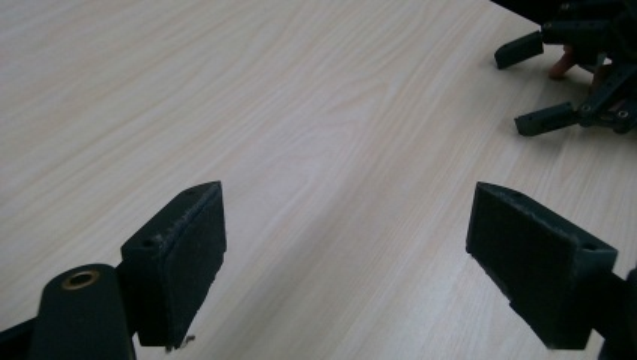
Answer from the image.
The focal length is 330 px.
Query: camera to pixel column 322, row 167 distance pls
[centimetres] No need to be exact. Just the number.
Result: 25
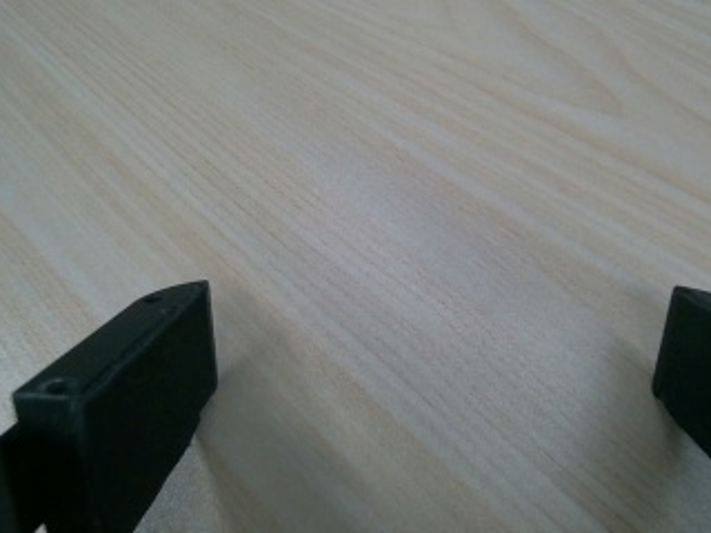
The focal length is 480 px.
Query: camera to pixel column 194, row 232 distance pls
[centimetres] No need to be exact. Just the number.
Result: 12
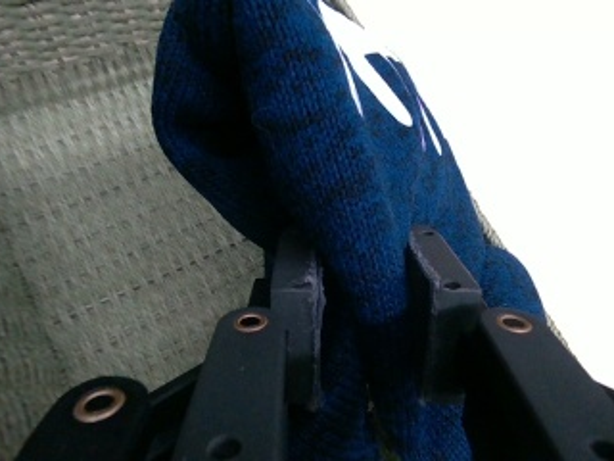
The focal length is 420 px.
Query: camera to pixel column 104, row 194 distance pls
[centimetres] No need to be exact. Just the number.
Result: 31
